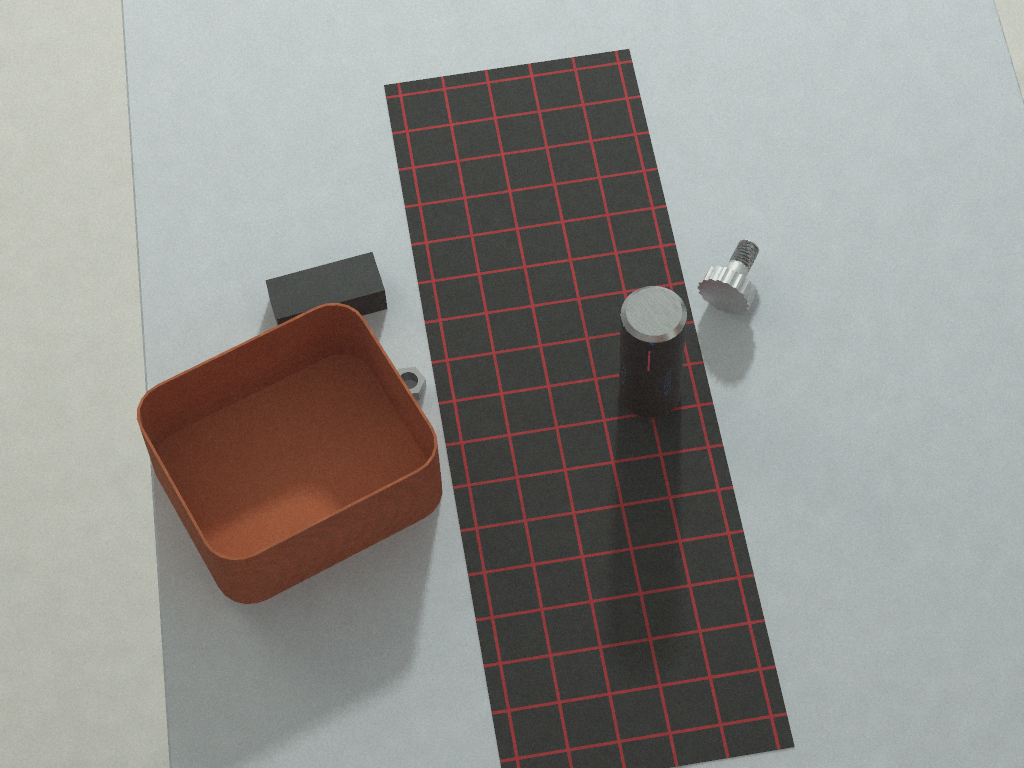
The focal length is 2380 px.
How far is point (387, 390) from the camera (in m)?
2.00
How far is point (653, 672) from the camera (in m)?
1.89
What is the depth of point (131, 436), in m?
2.77
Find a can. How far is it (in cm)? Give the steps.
Position in the image: (651, 351)
Edge pixels: (620, 351), (683, 352)
Span in pixels = √((683 − 620)² + (352 − 351)²) = 63 px
Real span ≈ 5.1 cm
Depth = focal length × real span ÷ span in pixels = 2380 × 5.1 ÷ 63 = 192.7 cm
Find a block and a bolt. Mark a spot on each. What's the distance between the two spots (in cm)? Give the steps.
Block: at (329, 287), depth ≈ 204.2 cm
Bolt: at (731, 281), depth ≈ 201.7 cm
Offset across the image ≈ 34.3 cm
Depth offset = 204.2 − 201.7 = 2.5 cm
Total distance = √(offset across the image² + depth offset²) = √(34.3² + 2.5²) = 34.4 cm
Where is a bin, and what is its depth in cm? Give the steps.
Position in the image: (291, 452)
Edge pixels: (176, 510), (409, 390)
Span in pixels = √((409 − 176)² + (510 − 390)²) = 262 px
Real span ≈ 21.3 cm
Depth = focal length × real span ÷ span in pixels = 2380 × 21.3 ÷ 262 = 193.5 cm
